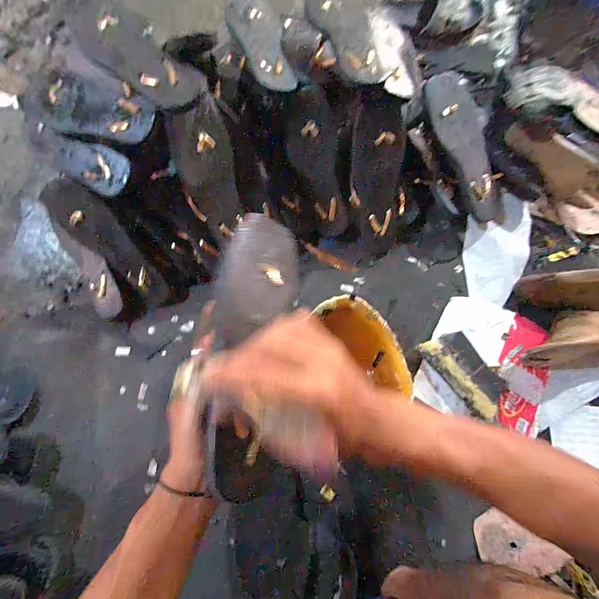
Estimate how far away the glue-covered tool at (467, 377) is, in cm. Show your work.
Edge pixels: (426, 341), (498, 422)
Physical span parallel to the image plane ≈ 18.1 cm
Span in the image = sqrt((498 - 426)^2 + (422 - 341)^2) = 108 px
Focal length ≈ 290 px
Depth = focal length * physical span / span in the image = 290 * 18.1 / 108 = 48.6 cm
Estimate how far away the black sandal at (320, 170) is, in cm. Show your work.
Edge pixels: (305, 85), (325, 237)
Physical span parallel to the image plane ≈ 26.8 cm
Span in the image = sqrt((325 - 305)^2 + (237 - 85)^2) = 153 px
Depth = focal length * physical span / span in the image = 290 * 26.8 / 153 = 50.8 cm
